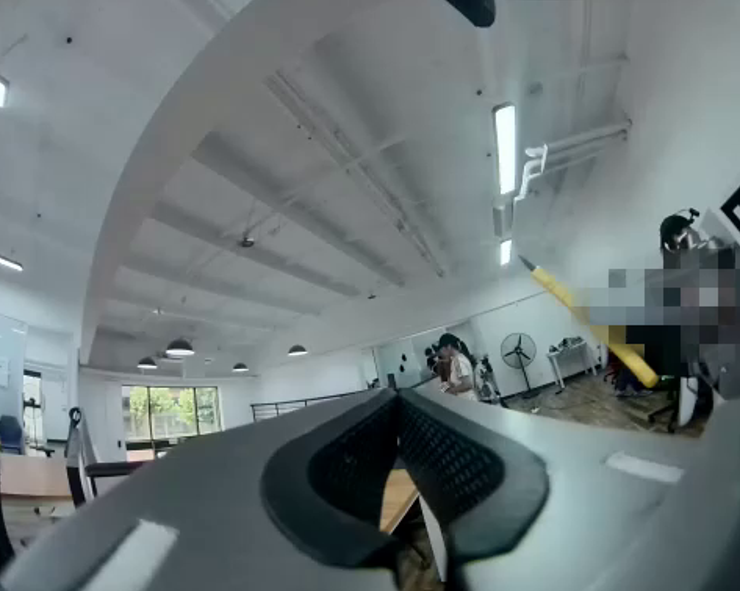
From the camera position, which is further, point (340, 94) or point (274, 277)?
point (274, 277)

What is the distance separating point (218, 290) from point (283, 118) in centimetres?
409.3

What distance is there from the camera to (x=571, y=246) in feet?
12.264

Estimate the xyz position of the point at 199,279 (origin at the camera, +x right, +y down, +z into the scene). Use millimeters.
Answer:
(-3552, -294, 4474)

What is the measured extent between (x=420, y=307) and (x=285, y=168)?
4660 millimetres

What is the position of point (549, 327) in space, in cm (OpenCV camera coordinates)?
(413.4, 81.4, 454.9)

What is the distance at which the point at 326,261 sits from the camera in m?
5.012

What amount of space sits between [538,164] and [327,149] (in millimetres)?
2153

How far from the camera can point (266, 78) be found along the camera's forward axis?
1361 mm

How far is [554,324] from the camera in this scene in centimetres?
450.1

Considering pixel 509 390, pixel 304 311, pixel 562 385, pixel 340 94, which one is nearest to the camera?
pixel 340 94

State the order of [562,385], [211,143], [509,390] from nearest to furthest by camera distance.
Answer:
1. [211,143]
2. [562,385]
3. [509,390]

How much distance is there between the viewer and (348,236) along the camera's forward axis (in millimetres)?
4107

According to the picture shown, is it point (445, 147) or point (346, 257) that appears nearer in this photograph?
point (445, 147)

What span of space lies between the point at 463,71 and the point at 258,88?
5.977 ft

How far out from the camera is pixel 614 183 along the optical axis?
1.946 meters

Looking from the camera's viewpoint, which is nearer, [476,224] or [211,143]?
[211,143]

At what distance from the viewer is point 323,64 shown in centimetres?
139.4

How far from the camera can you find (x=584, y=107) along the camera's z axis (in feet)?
5.259

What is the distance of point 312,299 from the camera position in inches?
264.84

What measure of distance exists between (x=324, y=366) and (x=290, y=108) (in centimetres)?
614.0

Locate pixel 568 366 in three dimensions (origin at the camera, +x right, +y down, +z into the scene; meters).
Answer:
(4.406, 1.707, 4.154)

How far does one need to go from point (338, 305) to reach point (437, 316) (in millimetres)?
2872
